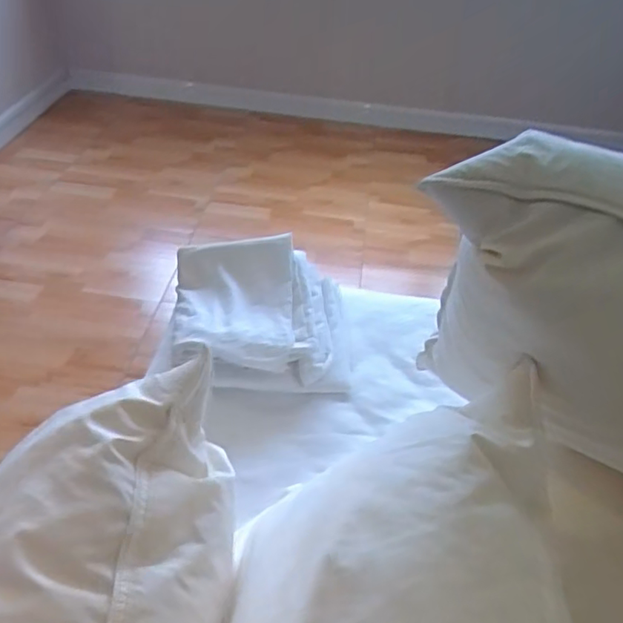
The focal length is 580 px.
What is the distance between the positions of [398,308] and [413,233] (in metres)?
1.203

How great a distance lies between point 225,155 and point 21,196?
827mm

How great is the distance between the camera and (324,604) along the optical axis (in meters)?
0.342

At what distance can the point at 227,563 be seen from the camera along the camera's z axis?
39.9 cm

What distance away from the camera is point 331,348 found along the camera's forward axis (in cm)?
90.0

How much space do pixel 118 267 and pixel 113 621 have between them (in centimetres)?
156.8

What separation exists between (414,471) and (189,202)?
1.835 metres

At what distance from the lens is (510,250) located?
1.397ft

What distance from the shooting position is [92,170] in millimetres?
2093

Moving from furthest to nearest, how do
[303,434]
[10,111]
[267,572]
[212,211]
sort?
[10,111]
[212,211]
[303,434]
[267,572]

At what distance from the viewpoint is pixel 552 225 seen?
16.69 inches

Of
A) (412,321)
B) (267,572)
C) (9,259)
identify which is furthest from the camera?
(9,259)

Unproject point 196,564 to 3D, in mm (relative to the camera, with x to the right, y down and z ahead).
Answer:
(-73, 160, 370)

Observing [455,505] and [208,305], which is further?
[208,305]

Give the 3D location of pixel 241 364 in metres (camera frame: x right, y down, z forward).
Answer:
(-0.098, 0.074, 0.817)

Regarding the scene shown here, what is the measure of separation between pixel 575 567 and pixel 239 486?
39.8cm

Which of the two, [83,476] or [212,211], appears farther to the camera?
[212,211]

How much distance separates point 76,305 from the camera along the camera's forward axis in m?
1.650

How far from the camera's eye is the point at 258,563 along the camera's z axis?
40.1 centimetres

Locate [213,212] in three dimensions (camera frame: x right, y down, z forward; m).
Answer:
(-0.342, -0.348, 2.050)

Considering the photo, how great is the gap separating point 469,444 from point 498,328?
11.0 centimetres

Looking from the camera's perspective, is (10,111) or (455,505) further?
(10,111)

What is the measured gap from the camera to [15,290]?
5.531 feet
